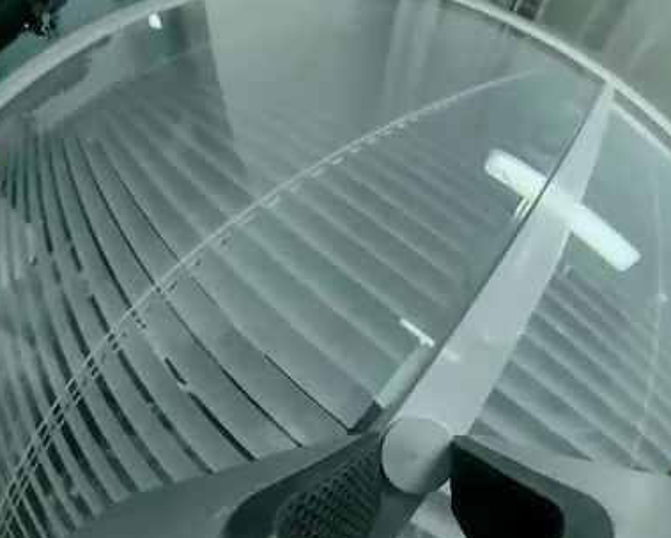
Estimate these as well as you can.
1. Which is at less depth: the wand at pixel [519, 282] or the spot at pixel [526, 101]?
That would be the wand at pixel [519, 282].
